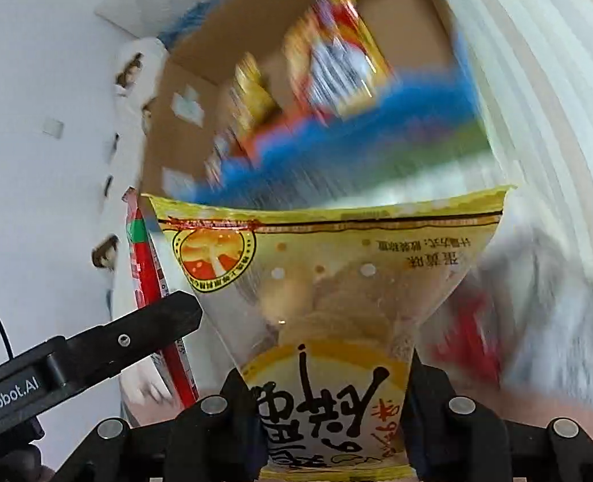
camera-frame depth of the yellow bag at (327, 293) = 0.074 m
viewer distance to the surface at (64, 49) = 1.226 m
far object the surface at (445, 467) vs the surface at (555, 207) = the surface at (555, 207)
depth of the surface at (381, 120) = 0.187 m
